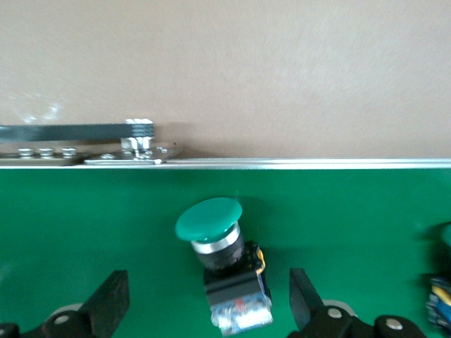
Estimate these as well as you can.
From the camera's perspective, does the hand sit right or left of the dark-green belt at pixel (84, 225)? right
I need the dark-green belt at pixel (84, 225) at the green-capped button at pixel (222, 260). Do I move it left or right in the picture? right
